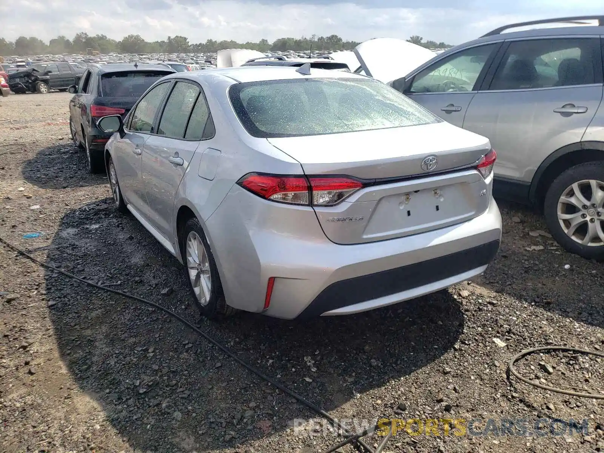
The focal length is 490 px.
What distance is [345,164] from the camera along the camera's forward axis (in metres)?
2.41

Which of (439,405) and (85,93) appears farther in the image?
(85,93)

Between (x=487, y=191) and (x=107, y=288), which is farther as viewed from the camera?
(x=107, y=288)

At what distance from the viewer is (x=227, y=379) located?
2732 mm

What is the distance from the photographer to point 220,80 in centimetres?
332

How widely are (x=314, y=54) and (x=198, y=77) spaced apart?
11922mm

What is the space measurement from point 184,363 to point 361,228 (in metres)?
1.34

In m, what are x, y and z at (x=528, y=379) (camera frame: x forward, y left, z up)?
(2.66, -1.24, -0.84)

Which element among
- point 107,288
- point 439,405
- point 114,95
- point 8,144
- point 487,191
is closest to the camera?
point 439,405

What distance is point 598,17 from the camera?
438cm

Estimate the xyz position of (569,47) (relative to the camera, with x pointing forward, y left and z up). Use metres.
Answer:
(4.22, -2.31, 1.55)

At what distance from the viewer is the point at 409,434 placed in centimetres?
234

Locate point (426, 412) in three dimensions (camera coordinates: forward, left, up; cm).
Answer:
(247, -63, -94)

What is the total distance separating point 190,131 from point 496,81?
121 inches

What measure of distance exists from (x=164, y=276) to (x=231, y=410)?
1863 mm

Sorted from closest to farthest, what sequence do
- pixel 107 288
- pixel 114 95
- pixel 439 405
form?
1. pixel 439 405
2. pixel 107 288
3. pixel 114 95

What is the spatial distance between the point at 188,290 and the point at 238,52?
34.2 feet

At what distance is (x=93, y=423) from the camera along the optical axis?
2.44 metres

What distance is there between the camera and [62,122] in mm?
14312

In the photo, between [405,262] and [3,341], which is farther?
[3,341]

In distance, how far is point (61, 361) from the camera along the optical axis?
2.96 m

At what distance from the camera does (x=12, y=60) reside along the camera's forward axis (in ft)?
216

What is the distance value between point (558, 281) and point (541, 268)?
0.24 metres
